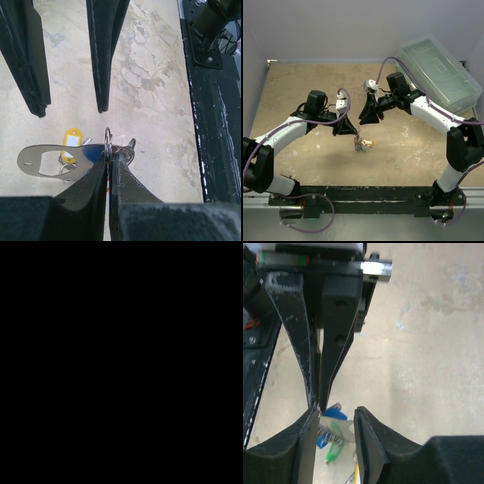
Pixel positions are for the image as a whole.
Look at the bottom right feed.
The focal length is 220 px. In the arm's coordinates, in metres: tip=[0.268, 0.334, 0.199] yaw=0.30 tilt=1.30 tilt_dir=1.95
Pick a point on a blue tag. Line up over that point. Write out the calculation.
Blue tag: pixel (333, 414)
Going straight down, the gripper lands at: (374, 443)
Offset right in the image ~ -0.018 m
Offset up in the image ~ 0.009 m
Image right, in the arm's axes = (cos(yaw), sin(yaw)) = (cos(0.30), sin(0.30)) = (0.955, 0.296)
Image up, in the arm's axes = (-sin(yaw), cos(yaw)) = (-0.296, 0.955)
Move = offset right * image right + offset up * image up = -0.018 * (0.955, 0.296) + 0.009 * (-0.296, 0.955) = (-0.020, 0.003) m
Target = tip + move = (0.268, 0.334) + (-0.020, 0.003) = (0.248, 0.337) m
Distance to move = sqrt((-0.020)**2 + 0.003**2) = 0.02022 m
Already lined up (within 0.02 m)? 0.02022 >= 0.02, so no
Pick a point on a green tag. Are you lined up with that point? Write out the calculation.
Green tag: pixel (336, 450)
Going straight down, the gripper lands at: (374, 443)
Offset right in the image ~ -0.055 m
Offset up in the image ~ -0.007 m
Image right, in the arm's axes = (cos(yaw), sin(yaw)) = (cos(0.30), sin(0.30)) = (0.955, 0.296)
Image up, in the arm's axes = (-sin(yaw), cos(yaw)) = (-0.296, 0.955)
Move = offset right * image right + offset up * image up = -0.055 * (0.955, 0.296) + (-0.007) * (-0.296, 0.955) = (-0.050, -0.023) m
Target = tip + move = (0.268, 0.334) + (-0.050, -0.023) = (0.218, 0.311) m
Distance to move = sqrt((-0.050)**2 + (-0.023)**2) = 0.055 m
Lined up (within 0.02 m)? 0.055 >= 0.02, so no
